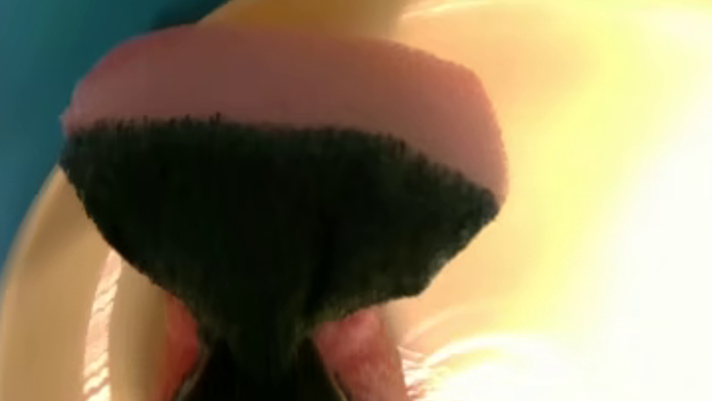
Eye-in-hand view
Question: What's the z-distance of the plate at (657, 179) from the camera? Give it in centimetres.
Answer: approximately 12.7 centimetres

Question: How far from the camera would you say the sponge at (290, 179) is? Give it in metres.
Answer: approximately 0.082 metres

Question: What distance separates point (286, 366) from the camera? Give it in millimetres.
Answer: approximately 82 millimetres

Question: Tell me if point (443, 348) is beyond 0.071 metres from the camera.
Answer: yes

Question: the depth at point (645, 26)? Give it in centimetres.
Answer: approximately 11.7 centimetres

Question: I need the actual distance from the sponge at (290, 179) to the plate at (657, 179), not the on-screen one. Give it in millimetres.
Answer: approximately 78 millimetres

